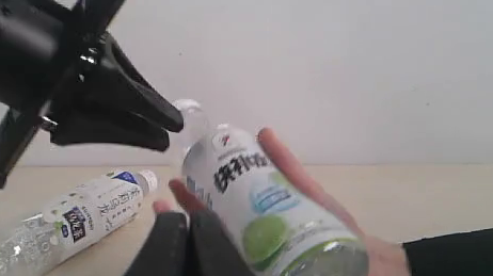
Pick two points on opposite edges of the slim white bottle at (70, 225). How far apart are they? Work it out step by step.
True span ≈ 6.0 cm
Edges: (56, 197), (82, 248)
Apparent span = √((82 - 56)² + (248 - 197)²) = 57 px
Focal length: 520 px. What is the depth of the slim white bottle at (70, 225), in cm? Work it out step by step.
Distance from the camera = focal length × true span / apparent span = 520 × 6.0 / 57 = 54.7 cm
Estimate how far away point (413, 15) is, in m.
0.608
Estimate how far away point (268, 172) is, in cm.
30.6
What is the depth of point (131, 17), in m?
0.699
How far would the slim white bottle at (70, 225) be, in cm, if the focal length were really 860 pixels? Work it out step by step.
Distance from the camera = focal length × true span / apparent span = 860 × 6.0 / 57 = 90.5 cm
